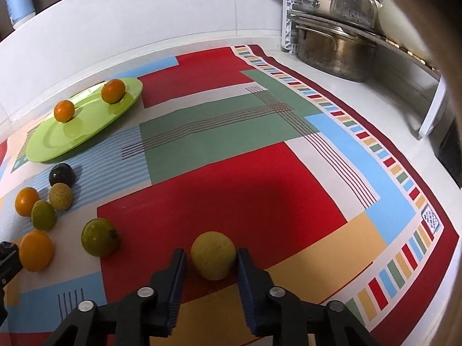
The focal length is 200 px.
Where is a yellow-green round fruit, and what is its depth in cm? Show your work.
Pixel: (213, 259)
Endpoints: (199, 274), (226, 236)
Apparent size = sqrt((226 - 199)^2 + (274 - 236)^2) = 47 px
True size ≈ 2.7 cm
Depth = focal length * true size / apparent size = 200 * 2.7 / 47 = 11.5 cm
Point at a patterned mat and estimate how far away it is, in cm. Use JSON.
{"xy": [241, 187], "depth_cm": 16.0}
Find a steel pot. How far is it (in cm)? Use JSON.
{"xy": [336, 55], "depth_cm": 27.2}
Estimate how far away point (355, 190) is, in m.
0.148
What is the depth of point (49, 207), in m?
0.146
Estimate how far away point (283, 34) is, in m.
0.357
